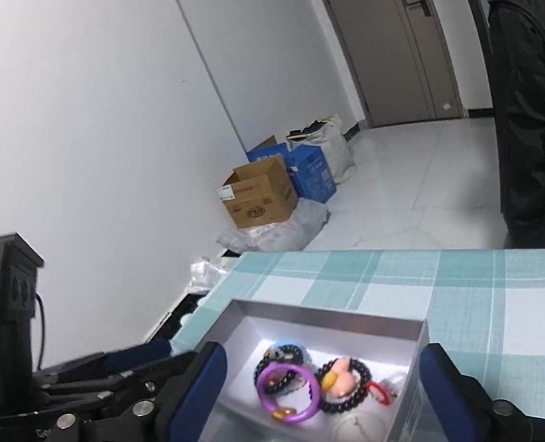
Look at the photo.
Does the table located at [485, 287] appear closer to the camera than the grey open box located at [406, 433] in this picture? Answer yes or no. no
What's the camera depth reading for the surface at [306, 352], in cm? Looks like 24.6 cm.
What is the Euclidean distance between the table located at [485, 287] and the grey open box located at [406, 433], in cm? About 16.4 cm.
Distance of the surface at [450, 396] from the lens, in cm? Somewhere near 6.4 cm.
distance from the pink charm located at [341, 379] to the surface at [348, 339], in cm? Around 3.3 cm.
